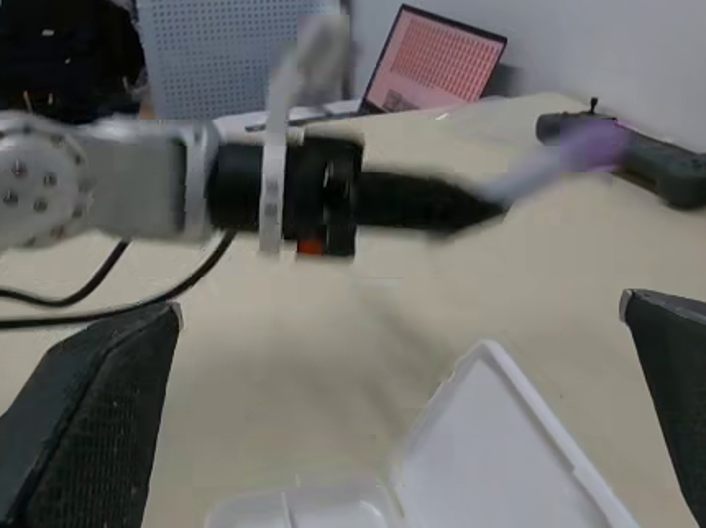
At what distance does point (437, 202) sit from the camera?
31.6cm

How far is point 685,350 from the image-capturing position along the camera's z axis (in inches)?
3.42

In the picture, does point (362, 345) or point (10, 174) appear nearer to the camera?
point (10, 174)

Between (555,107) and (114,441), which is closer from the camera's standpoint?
(114,441)

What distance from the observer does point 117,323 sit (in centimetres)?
8.7

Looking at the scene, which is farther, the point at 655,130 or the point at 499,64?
the point at 499,64

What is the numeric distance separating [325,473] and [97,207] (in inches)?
6.84

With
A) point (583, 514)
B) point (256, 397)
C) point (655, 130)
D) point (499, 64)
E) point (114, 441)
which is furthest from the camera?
point (499, 64)

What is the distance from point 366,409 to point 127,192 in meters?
0.180

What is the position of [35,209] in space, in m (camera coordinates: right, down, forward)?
(-0.136, -0.023, 0.271)

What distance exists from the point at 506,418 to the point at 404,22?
105.6cm

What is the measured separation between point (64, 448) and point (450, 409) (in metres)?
0.253

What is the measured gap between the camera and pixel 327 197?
0.991 feet

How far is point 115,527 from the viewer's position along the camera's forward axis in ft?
0.245

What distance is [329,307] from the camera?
18.23 inches

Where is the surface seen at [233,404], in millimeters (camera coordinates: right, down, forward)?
(-69, 82, 374)

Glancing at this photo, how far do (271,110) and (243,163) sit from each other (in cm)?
2.8

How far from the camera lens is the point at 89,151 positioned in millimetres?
277

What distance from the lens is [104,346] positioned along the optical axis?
7.8 centimetres

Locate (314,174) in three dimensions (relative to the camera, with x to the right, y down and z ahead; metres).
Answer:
(-0.018, -0.041, 0.299)

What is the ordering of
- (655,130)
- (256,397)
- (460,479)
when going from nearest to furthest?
(460,479) → (256,397) → (655,130)

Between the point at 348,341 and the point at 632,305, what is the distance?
33.2cm

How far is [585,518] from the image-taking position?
0.722ft
